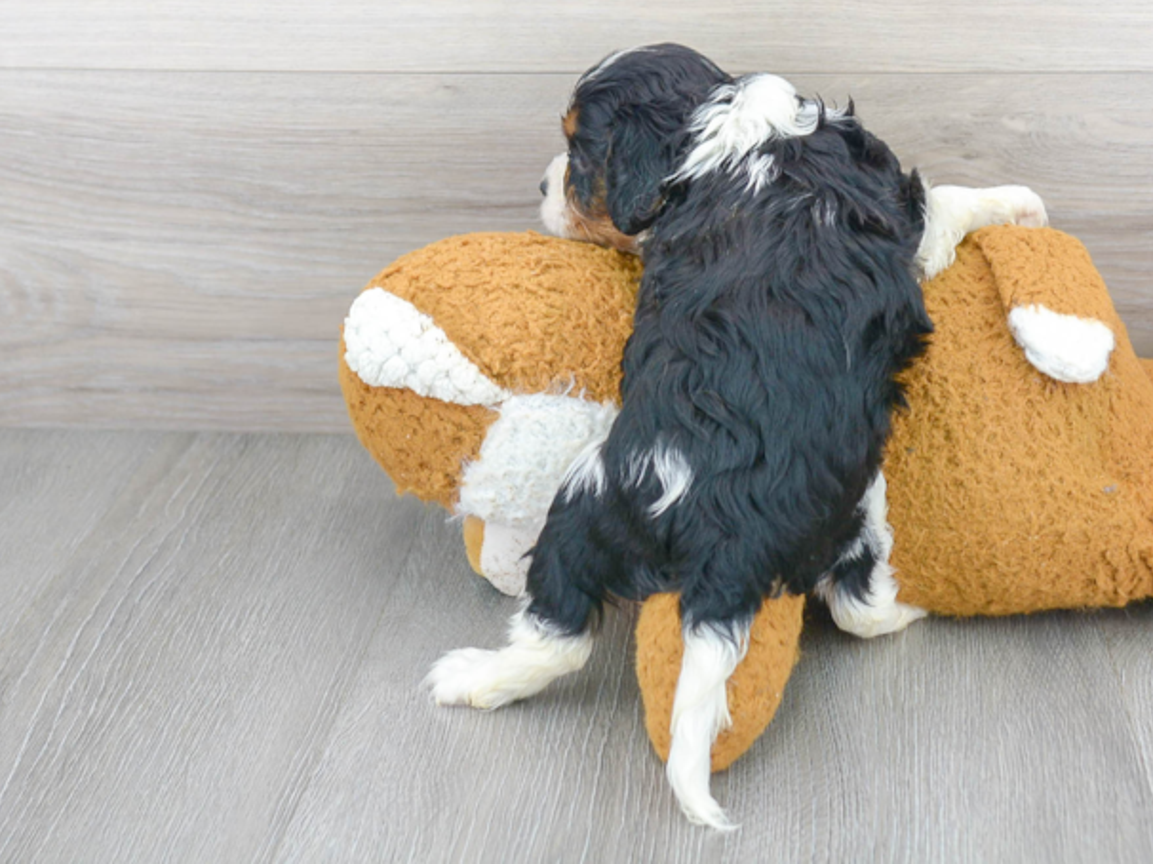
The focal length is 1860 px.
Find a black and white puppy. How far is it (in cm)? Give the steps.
Pixel: (729, 377)
Edges: (689, 817), (781, 80)
Apparent size = sqrt((781 - 689)^2 + (817 - 80)^2) = 743 px
True size ≈ 30.5 cm
Distance from the camera = focal length * true size / apparent size = 1860 * 30.5 / 743 = 76.4 cm
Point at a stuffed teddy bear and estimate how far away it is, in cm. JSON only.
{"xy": [1026, 455], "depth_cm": 81.1}
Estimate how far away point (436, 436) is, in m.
0.802
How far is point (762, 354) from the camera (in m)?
0.747
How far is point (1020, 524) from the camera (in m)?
0.812
